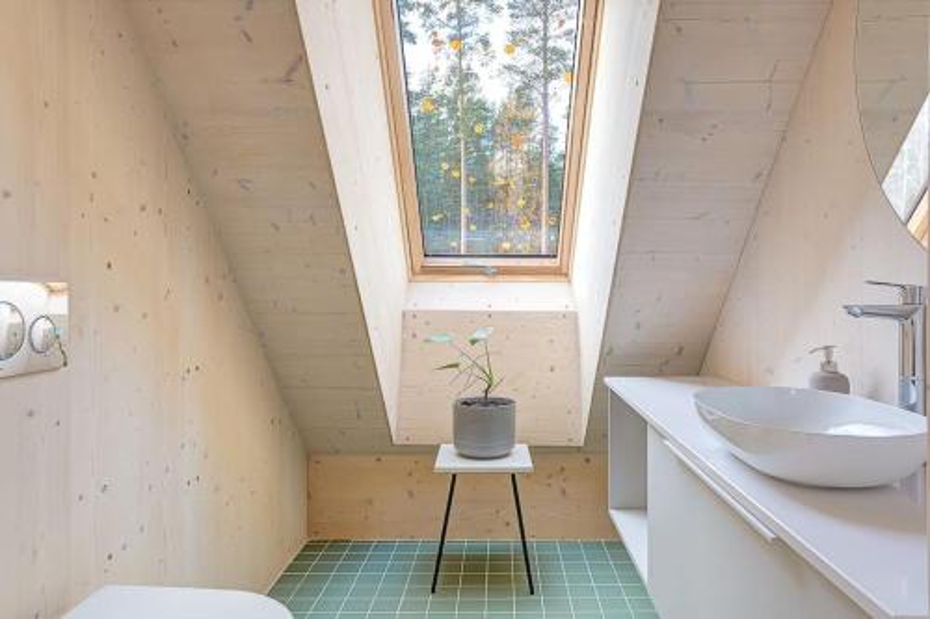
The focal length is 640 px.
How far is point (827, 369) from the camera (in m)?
1.375
